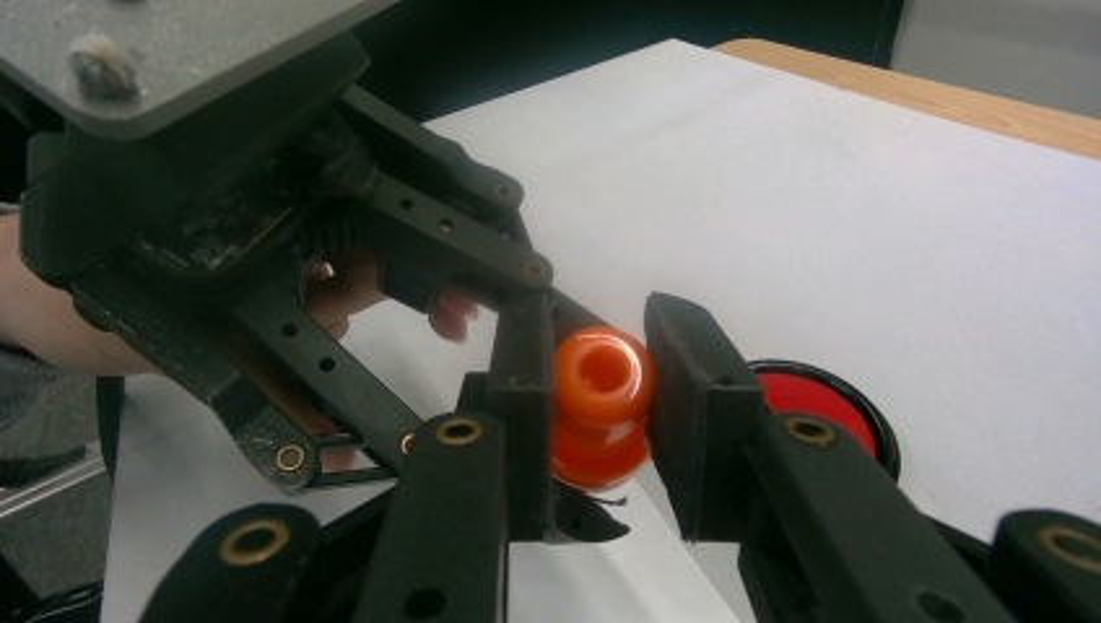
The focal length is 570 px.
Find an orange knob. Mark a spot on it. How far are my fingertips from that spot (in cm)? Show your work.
Where the fingertips would meet: at (594, 343), depth ~ 11.2 cm
Orange knob: at (601, 359), depth ~ 9.7 cm
Ahead = object depth - fingertip depth = 9.7 - 11.2 = -1.5 cm
Right of the fingertips ~ 0.0 cm
Down from the fingertips ~ 0.2 cm
Total distance = sqrt(ahead**2 + right**2 + down**2) = sqrt((-1.5)**2 + 0.0**2 + 0.2**2) = 1.5 cm
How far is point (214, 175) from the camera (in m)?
0.089
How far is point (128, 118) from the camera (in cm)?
6.4
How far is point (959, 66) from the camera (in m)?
1.403
